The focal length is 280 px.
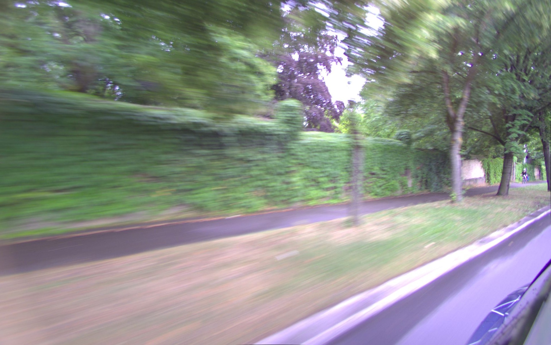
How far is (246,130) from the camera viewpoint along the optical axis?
8.05 m

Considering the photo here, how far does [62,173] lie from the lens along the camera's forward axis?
5.37m

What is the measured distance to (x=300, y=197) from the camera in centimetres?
936

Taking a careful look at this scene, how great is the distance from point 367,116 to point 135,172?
3100 cm

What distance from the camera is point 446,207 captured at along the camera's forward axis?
31.8ft

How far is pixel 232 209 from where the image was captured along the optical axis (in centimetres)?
770

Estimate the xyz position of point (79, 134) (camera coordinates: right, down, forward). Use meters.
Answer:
(-3.70, -0.64, 5.48)

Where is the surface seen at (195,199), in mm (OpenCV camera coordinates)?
(-1870, 725, 6994)

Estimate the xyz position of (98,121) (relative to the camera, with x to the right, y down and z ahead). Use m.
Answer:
(-3.45, -0.92, 5.68)

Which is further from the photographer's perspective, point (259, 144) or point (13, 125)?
point (259, 144)

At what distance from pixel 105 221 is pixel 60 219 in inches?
30.2

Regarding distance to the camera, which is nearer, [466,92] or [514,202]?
[466,92]

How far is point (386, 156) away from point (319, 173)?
4797mm

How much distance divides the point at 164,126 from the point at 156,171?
1.00m

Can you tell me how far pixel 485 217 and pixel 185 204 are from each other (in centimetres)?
808

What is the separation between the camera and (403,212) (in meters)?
8.43

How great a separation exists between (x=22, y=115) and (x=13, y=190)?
1256mm

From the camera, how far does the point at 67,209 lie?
17.8 ft

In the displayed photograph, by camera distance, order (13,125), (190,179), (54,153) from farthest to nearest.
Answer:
(190,179)
(54,153)
(13,125)

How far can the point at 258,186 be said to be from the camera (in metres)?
8.57

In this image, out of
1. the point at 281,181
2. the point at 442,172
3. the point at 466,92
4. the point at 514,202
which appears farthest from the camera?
the point at 442,172

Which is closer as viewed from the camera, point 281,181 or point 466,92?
point 281,181

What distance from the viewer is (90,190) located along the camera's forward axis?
18.5 feet
